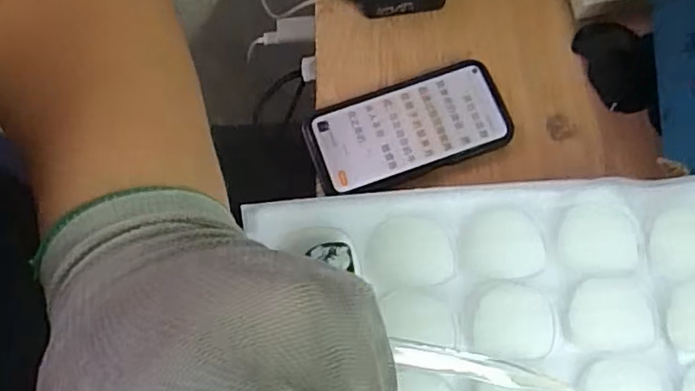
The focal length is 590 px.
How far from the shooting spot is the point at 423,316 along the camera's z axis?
0.36 m

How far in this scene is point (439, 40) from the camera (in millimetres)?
538

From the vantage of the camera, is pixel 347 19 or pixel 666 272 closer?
pixel 666 272

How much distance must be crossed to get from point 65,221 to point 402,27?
0.42 metres

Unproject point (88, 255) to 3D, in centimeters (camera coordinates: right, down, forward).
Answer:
(-7.4, 1.7, 17.0)

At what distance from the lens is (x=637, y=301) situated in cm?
35.2

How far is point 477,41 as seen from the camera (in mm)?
532

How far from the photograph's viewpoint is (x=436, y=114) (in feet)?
1.64

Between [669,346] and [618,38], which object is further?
[618,38]

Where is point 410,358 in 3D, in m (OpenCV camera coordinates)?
(0.037, 0.097, 0.348)

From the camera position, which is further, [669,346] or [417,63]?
[417,63]

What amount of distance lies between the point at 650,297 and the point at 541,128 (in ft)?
0.63

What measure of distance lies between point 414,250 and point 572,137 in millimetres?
220

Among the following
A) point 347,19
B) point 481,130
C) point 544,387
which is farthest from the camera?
point 347,19

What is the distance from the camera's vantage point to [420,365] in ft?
1.14

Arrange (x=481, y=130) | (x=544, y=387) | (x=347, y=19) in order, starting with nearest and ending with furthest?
(x=544, y=387)
(x=481, y=130)
(x=347, y=19)

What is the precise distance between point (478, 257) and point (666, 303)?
0.11 m

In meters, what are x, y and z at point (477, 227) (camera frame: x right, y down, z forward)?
(0.081, 0.020, 0.368)

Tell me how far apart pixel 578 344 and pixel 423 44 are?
30.1 centimetres

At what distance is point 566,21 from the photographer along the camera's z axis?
1.765ft

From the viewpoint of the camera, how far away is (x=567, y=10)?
540mm

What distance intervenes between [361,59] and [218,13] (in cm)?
45.0

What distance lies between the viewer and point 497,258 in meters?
0.36
